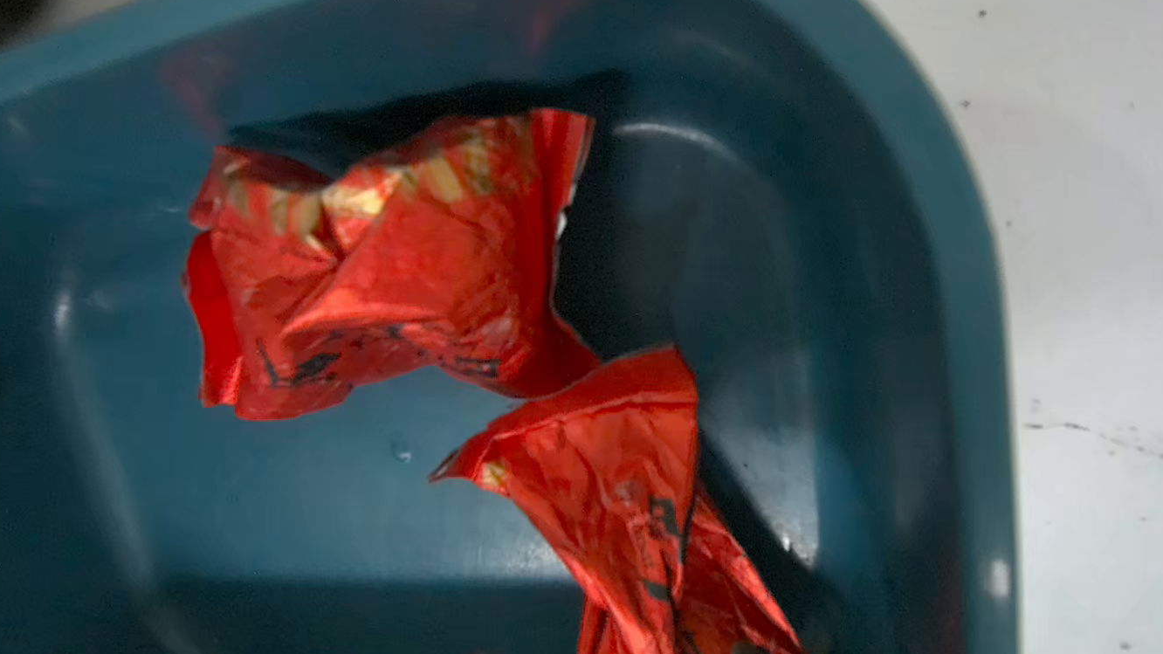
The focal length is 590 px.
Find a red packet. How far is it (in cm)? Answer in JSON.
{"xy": [363, 277], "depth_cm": 10.2}
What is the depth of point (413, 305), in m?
0.103
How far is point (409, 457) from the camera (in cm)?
16.7
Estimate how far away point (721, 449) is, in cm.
14.7
